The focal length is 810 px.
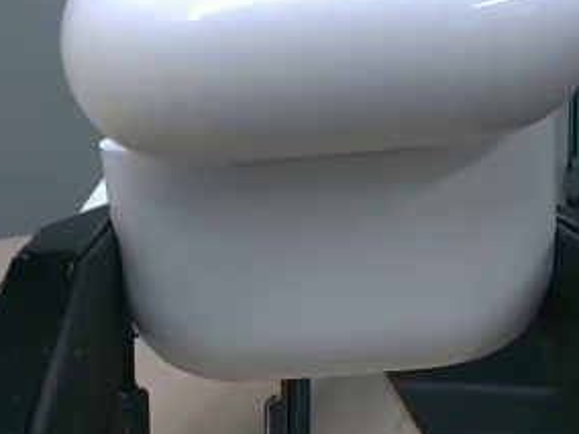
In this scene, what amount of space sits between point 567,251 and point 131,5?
0.05 m

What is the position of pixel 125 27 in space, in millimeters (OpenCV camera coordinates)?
(-14, -17, 70)

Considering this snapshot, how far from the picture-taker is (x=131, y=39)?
7.0 centimetres

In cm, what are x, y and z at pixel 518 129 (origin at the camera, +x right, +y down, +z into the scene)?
(2.2, -0.9, 7.9)

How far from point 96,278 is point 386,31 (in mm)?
39

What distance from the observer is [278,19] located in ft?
0.23

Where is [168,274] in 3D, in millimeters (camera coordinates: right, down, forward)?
(-13, 6, 87)

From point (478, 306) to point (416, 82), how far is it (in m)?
0.03

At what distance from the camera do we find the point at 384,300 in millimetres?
87

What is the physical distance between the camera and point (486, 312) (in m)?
0.09

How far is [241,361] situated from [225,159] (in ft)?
0.08

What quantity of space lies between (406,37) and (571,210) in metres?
0.04

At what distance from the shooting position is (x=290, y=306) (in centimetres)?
8.8

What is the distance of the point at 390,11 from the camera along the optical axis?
6.9cm

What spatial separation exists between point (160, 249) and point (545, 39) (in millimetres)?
44

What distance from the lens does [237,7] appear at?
0.07m

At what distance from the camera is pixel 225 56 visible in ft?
0.23

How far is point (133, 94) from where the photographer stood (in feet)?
0.23
